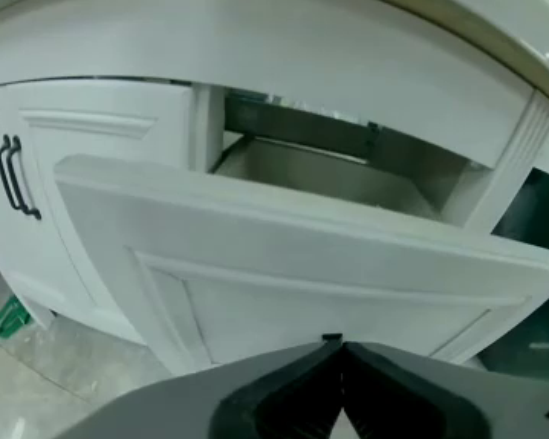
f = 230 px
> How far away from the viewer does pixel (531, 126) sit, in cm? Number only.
12.4
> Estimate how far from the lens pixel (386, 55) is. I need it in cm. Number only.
13.8
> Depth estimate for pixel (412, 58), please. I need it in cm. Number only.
13.4
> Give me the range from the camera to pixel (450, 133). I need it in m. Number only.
0.155
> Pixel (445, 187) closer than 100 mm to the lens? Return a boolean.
False
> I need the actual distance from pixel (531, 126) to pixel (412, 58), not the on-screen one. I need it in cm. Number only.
14.2
